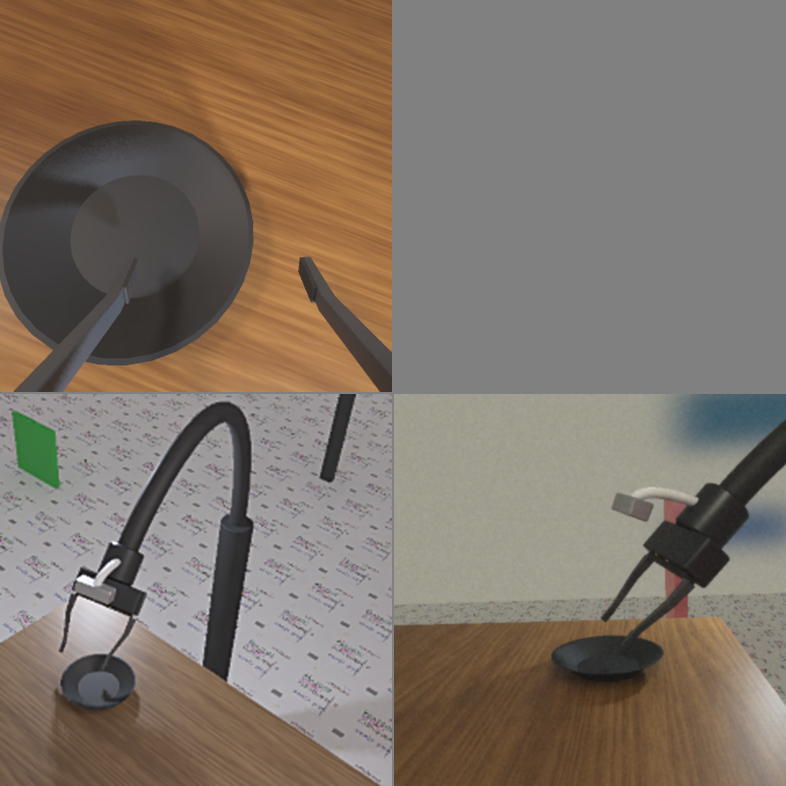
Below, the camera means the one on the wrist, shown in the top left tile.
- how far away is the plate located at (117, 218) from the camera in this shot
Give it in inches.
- 7.3 in.
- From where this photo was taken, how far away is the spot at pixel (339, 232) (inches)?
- 7.7 in.
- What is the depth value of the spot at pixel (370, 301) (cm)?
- 17.9 cm.
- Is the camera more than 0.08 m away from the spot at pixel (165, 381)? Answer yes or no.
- Yes.
